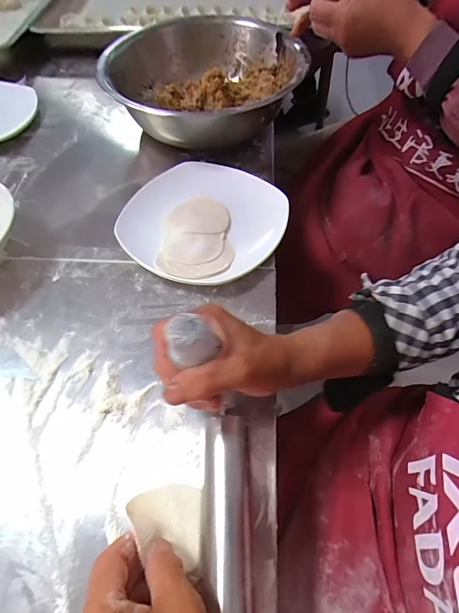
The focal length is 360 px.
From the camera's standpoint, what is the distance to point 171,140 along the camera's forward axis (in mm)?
502

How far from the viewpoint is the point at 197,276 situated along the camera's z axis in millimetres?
368

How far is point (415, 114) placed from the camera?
48.6 centimetres

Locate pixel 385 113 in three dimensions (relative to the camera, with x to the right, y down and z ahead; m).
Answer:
(0.247, -0.305, 0.573)

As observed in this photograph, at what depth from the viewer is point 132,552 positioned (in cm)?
22.8

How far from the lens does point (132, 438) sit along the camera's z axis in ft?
0.994

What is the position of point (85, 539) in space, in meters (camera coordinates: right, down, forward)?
(-0.104, 0.169, 0.263)

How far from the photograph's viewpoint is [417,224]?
515 mm

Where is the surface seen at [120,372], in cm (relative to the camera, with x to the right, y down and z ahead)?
(-9.9, 6.0, 33.0)

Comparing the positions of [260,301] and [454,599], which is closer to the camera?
[454,599]

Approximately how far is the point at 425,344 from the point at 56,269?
372 mm

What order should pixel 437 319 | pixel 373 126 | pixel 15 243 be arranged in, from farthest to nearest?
pixel 373 126 → pixel 15 243 → pixel 437 319

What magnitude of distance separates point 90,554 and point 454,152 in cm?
58.9

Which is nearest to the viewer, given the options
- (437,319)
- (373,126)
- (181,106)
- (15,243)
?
(437,319)

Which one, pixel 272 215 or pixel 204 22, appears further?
pixel 204 22

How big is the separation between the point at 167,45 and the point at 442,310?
0.542 meters

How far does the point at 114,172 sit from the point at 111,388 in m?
0.314

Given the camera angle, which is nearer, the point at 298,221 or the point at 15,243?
the point at 15,243

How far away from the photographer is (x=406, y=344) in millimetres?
281

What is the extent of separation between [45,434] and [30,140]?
452mm

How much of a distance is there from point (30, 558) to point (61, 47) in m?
0.778

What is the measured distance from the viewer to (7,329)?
360mm

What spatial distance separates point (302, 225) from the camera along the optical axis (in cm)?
56.2
